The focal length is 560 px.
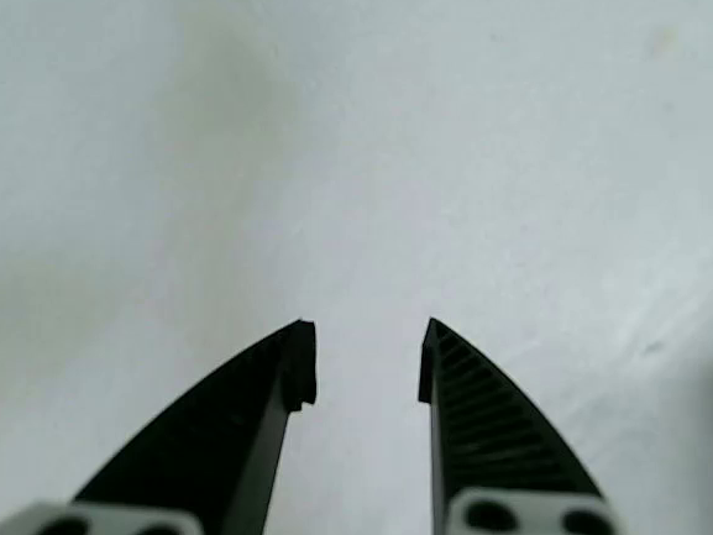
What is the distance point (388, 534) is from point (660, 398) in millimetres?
141

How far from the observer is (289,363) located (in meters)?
0.12

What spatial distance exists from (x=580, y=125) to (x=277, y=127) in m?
0.16

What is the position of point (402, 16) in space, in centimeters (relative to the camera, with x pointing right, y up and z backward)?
(2.5, 13.9, -30.8)

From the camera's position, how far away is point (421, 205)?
285 millimetres

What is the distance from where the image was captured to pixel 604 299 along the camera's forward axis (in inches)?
10.83

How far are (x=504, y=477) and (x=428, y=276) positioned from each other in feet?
0.64

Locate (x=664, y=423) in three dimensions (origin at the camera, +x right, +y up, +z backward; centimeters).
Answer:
(14.2, -7.2, -26.4)

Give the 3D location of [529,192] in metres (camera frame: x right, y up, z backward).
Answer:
(0.088, 0.038, -0.286)

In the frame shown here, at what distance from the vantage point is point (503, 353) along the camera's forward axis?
0.885 feet

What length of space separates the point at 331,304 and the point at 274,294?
2.9cm

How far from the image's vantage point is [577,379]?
268 millimetres

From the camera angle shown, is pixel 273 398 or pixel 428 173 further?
pixel 428 173

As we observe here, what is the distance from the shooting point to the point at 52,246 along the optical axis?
0.28 meters

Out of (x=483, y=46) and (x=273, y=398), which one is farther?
(x=483, y=46)

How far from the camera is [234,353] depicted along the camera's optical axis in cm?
27.0

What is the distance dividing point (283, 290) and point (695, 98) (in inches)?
9.37

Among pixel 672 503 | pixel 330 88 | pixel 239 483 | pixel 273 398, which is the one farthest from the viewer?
pixel 330 88

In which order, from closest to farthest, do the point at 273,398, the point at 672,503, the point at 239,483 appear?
the point at 239,483 → the point at 273,398 → the point at 672,503

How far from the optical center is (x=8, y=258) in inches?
10.99

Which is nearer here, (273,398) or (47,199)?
(273,398)

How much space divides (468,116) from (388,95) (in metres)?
0.04

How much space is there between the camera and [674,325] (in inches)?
10.74
